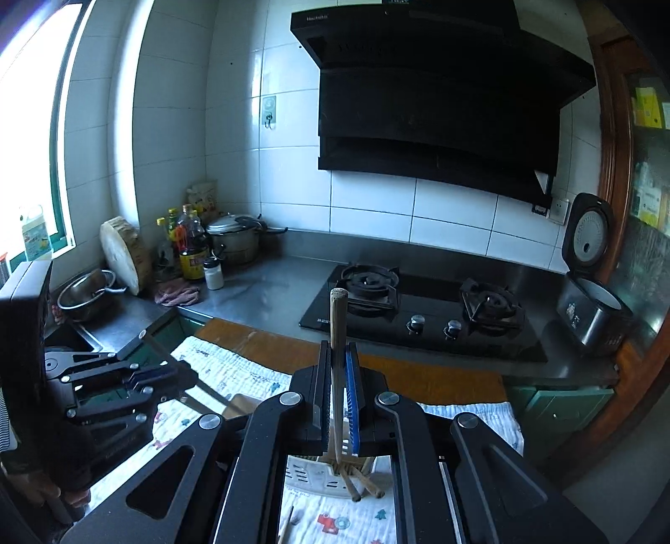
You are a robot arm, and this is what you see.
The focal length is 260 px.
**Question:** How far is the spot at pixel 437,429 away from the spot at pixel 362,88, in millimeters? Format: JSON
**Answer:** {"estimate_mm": 937}

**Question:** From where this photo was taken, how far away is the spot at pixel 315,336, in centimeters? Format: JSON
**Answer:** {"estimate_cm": 65.8}

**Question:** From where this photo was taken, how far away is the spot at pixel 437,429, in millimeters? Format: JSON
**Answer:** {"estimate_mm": 67}

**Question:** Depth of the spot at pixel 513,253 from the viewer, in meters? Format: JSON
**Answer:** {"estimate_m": 0.861}

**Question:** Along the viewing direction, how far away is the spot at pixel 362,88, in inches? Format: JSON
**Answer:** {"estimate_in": 26.7}

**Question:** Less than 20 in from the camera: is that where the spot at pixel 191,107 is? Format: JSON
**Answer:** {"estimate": false}

